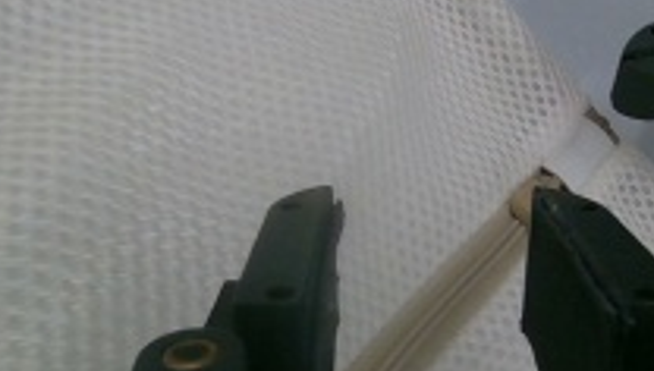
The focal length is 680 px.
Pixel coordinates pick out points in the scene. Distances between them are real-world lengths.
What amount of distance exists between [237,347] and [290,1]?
0.442ft

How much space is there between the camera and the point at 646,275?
0.245 feet

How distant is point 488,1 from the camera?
20.2 centimetres

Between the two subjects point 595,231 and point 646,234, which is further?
point 646,234

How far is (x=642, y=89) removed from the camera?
180mm

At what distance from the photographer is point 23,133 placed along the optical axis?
144 mm

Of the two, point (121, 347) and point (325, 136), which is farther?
point (325, 136)

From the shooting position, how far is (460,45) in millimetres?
200

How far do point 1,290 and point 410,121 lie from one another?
106 mm

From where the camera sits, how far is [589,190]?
0.634ft

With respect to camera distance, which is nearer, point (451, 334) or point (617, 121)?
point (451, 334)

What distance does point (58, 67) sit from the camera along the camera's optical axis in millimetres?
155

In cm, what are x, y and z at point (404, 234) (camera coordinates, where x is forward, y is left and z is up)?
(16.9, -1.9, -1.2)

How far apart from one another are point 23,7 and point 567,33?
17.6 cm

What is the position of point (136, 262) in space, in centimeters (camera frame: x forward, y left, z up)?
(13.9, 3.8, -1.6)

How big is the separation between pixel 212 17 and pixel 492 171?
0.084 m

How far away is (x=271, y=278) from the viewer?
0.262ft
